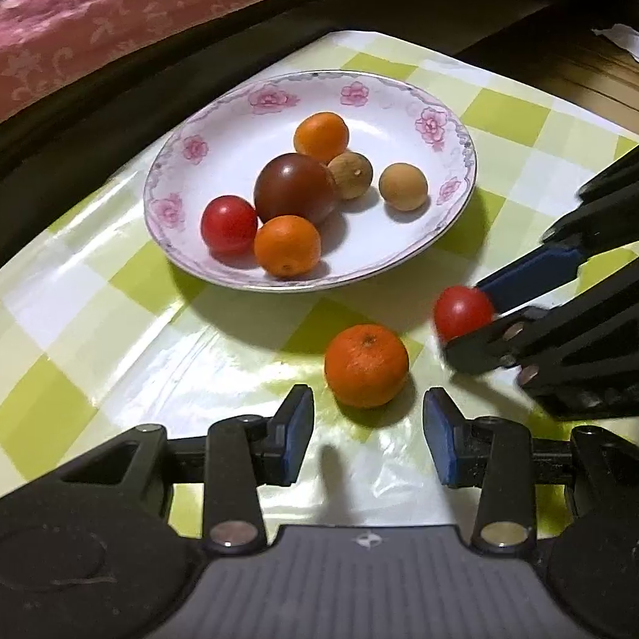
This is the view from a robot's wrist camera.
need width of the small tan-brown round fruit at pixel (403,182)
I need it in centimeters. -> 2.4cm
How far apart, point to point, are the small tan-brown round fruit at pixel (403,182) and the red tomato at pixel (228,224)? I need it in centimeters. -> 8.8cm
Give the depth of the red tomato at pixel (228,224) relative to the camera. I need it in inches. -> 8.1in
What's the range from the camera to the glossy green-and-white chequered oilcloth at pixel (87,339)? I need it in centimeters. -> 20.3cm
